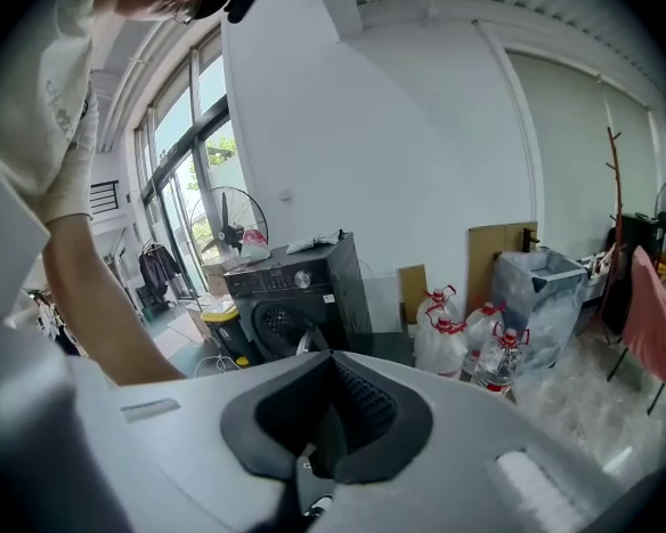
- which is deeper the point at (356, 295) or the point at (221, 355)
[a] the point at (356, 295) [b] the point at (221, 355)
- b
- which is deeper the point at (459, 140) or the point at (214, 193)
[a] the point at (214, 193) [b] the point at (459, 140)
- a
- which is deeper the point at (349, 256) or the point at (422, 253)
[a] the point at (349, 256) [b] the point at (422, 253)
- b
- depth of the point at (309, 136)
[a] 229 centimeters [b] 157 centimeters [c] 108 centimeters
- c
